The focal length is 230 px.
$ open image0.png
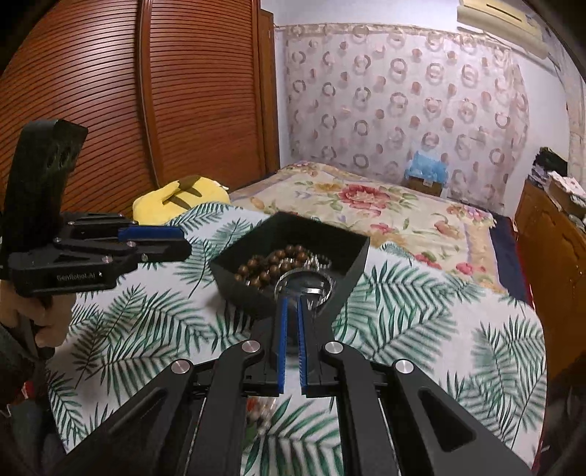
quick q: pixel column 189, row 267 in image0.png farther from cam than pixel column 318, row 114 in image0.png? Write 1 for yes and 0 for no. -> 0
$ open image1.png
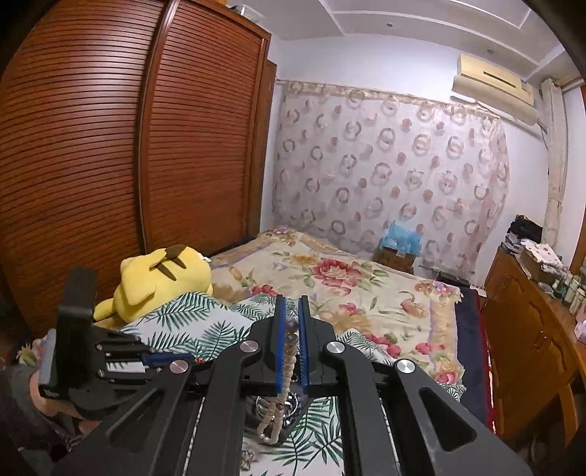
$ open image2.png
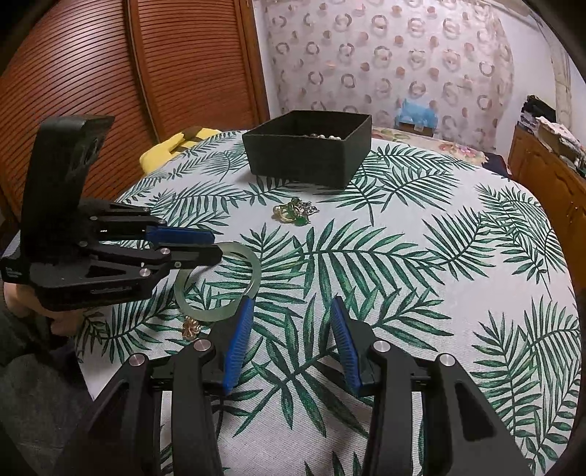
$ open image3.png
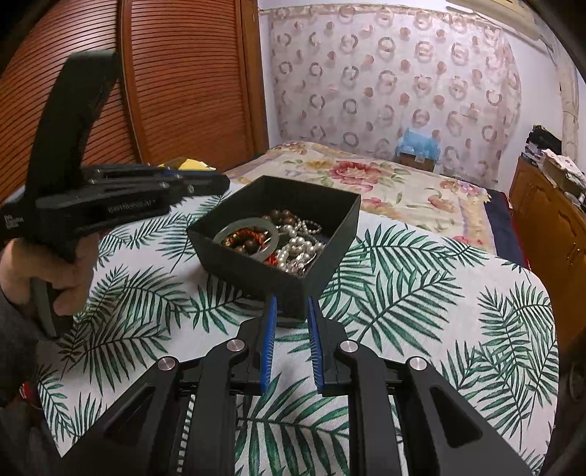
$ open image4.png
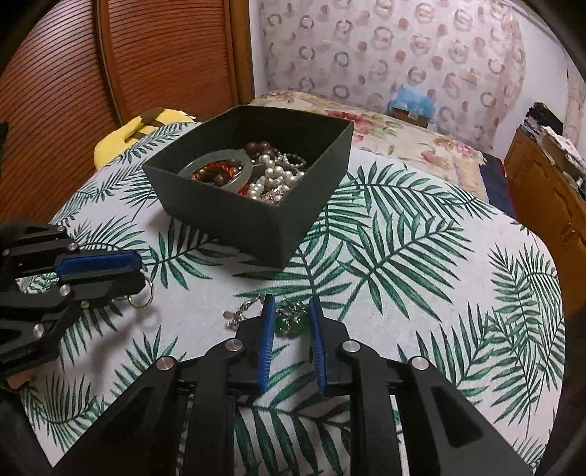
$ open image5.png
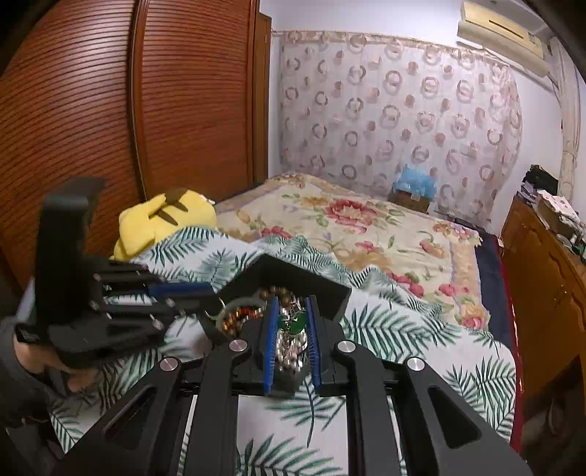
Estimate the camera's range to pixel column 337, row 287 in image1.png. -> roughly 1.122 m
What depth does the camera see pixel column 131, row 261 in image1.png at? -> roughly 0.610 m
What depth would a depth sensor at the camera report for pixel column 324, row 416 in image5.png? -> roughly 0.178 m
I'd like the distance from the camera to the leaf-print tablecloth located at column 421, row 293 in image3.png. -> roughly 0.189 m
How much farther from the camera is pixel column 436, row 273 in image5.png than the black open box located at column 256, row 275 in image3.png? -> 0.588 m
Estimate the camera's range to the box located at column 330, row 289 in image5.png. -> roughly 0.267 m
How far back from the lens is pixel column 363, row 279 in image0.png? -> roughly 0.269 m
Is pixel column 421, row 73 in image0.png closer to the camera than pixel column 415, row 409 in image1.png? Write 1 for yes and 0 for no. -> 0
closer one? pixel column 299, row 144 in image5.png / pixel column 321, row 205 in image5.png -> pixel column 321, row 205 in image5.png
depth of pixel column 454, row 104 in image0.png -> roughly 1.199 m
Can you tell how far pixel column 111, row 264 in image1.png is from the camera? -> roughly 0.725 m
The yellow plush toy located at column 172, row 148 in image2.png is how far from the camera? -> roughly 0.639 m
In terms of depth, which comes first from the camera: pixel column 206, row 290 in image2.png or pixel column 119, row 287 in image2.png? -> pixel column 119, row 287 in image2.png
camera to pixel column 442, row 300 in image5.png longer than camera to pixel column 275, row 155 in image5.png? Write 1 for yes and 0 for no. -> 0
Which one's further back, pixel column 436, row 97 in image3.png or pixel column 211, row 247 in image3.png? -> pixel column 436, row 97 in image3.png
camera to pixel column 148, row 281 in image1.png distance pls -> roughly 0.607 m
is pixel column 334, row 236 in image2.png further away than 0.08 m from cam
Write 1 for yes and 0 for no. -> 1
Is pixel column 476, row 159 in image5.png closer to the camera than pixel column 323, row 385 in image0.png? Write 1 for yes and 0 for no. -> 0
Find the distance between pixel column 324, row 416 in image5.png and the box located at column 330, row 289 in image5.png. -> roughly 0.149 m
